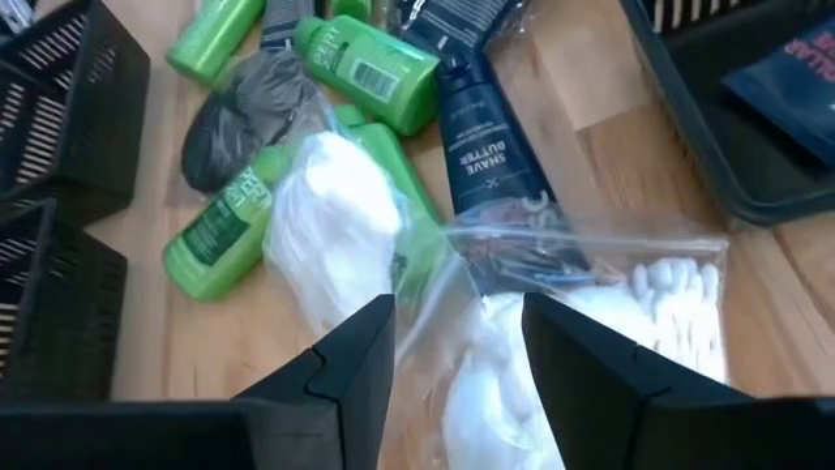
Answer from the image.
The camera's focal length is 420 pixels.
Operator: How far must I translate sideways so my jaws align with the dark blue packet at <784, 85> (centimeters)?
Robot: 11.4 to the right
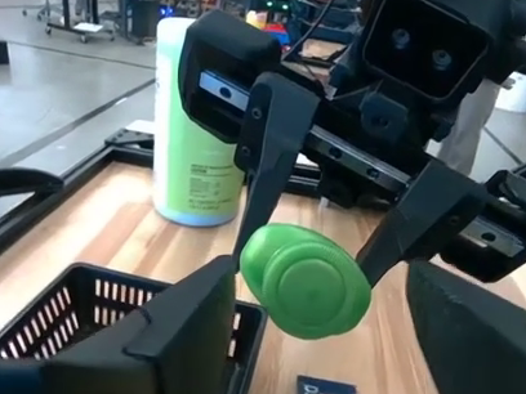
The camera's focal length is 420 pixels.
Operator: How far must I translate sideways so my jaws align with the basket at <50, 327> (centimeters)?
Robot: 17.5 to the left
